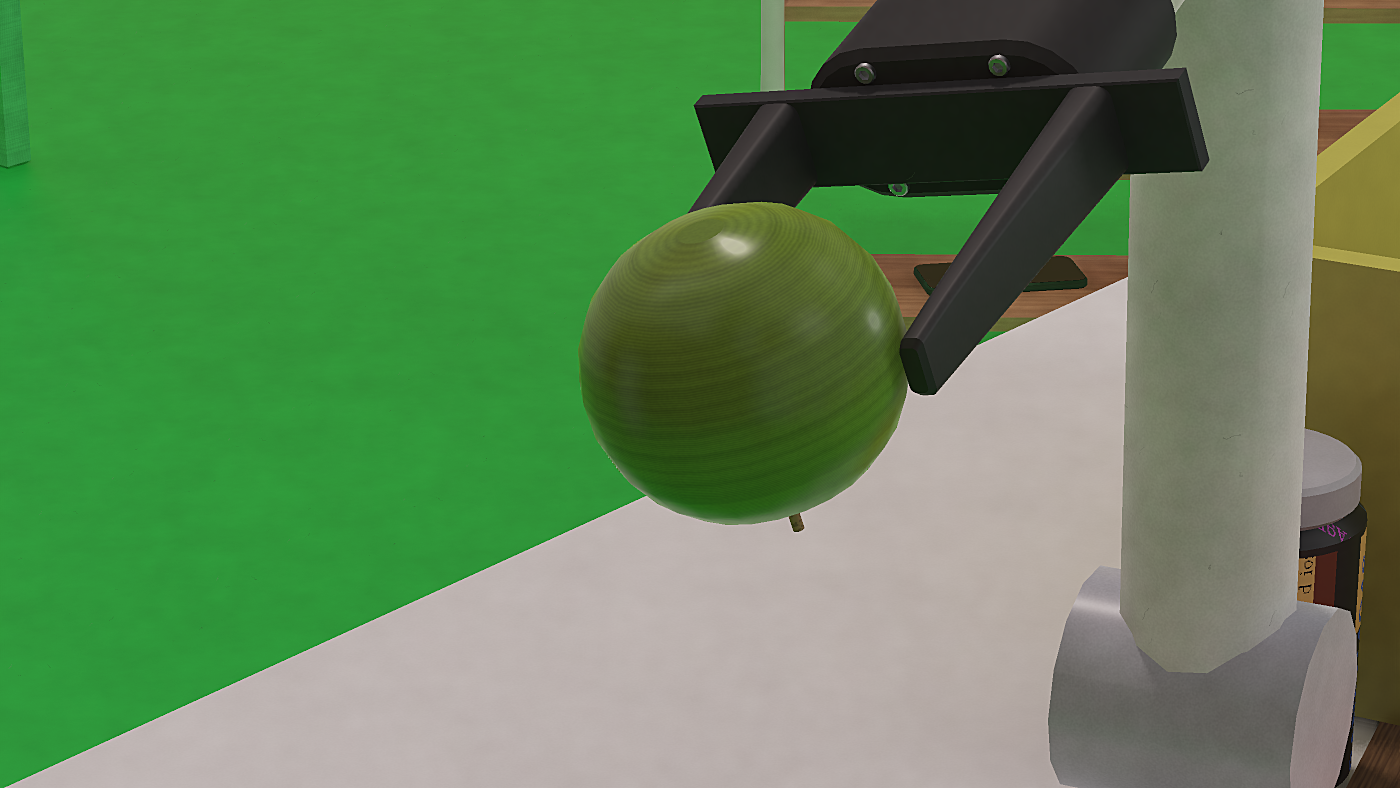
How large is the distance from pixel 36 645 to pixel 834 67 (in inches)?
86.61

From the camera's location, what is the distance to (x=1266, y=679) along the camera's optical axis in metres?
1.083

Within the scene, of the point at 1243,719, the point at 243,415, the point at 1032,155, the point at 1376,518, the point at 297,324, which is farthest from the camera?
the point at 297,324

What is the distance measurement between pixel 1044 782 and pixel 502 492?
6.523ft

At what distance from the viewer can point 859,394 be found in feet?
2.432

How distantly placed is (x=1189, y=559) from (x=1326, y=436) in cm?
20.4

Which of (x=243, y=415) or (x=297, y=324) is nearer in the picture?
(x=243, y=415)

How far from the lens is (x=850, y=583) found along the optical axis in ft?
4.763

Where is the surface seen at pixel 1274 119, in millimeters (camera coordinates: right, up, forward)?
(159, 76, 1024)

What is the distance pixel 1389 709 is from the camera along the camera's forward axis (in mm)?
1326

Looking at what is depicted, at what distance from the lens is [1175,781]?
1.100m

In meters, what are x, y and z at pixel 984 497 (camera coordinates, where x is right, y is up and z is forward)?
(0.118, -0.043, 1.533)

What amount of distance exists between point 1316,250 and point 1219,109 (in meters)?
0.281

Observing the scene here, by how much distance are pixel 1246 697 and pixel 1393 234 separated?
41.6 cm

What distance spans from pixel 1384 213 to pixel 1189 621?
15.70 inches

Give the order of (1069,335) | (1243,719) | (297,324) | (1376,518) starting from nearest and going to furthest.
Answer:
(1243,719) < (1376,518) < (1069,335) < (297,324)

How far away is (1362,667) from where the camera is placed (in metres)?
1.326

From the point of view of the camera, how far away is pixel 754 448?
0.737 metres

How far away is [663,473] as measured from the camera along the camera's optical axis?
746mm

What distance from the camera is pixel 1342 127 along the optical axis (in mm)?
3276

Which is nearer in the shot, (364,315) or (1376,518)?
(1376,518)

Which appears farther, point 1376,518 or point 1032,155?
point 1376,518

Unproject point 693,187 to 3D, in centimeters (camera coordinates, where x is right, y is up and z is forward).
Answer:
(-0.7, 22.7, 407.4)
